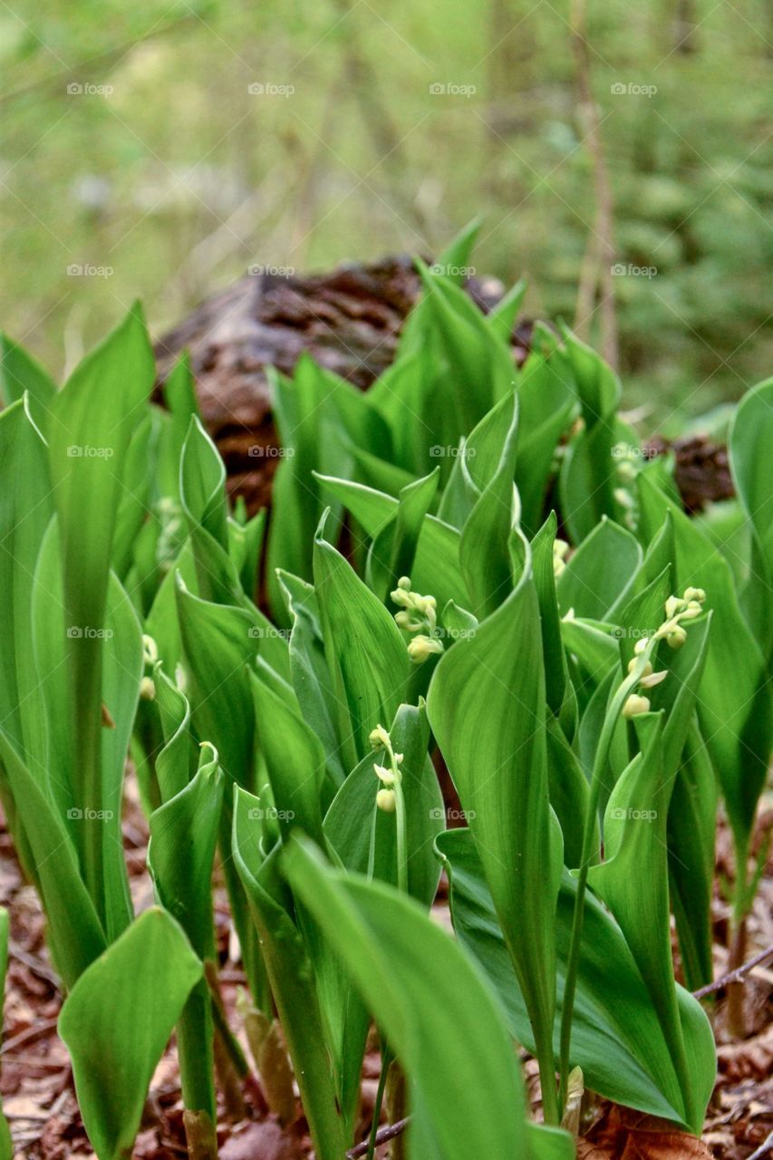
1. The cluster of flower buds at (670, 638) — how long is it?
4.2 cm
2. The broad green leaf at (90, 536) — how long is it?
18.1 cm
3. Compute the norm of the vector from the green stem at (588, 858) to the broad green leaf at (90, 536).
17.7 cm
